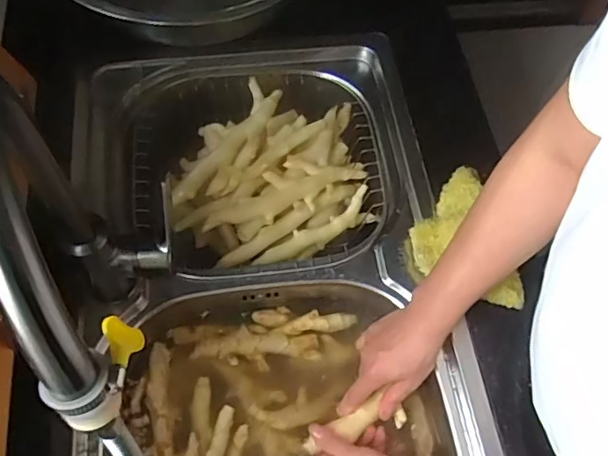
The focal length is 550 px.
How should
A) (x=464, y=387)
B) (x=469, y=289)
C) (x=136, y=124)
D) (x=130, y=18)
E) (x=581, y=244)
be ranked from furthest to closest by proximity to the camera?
(x=136, y=124)
(x=130, y=18)
(x=464, y=387)
(x=469, y=289)
(x=581, y=244)

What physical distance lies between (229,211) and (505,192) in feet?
0.992

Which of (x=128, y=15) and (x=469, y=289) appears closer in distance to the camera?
(x=469, y=289)

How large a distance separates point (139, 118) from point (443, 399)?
50.3 cm

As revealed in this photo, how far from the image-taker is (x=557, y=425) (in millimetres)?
440

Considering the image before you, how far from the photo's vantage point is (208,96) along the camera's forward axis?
0.743m

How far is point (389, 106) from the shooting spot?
2.409ft

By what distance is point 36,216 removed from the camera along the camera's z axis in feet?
1.425

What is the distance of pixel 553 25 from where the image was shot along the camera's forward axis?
2.149 m

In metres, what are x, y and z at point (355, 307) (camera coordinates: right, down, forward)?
(0.062, 0.095, 0.655)

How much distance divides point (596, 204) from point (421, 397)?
0.294 metres

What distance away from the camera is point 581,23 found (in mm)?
2188

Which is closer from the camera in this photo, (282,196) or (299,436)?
(299,436)

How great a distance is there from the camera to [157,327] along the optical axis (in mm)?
625

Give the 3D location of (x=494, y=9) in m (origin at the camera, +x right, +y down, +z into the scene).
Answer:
(0.649, -0.743, 1.895)

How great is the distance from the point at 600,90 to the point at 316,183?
35.1 centimetres

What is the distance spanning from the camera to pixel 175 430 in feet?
1.932

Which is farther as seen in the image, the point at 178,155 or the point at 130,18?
the point at 178,155

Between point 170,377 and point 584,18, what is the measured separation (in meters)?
2.291

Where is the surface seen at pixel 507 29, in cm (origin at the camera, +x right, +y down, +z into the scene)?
(74.4, -72.6, 204.0)

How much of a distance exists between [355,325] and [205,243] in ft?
0.723

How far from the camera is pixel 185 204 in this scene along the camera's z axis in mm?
677

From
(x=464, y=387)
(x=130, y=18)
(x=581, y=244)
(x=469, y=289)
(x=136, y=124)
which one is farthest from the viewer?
(x=136, y=124)
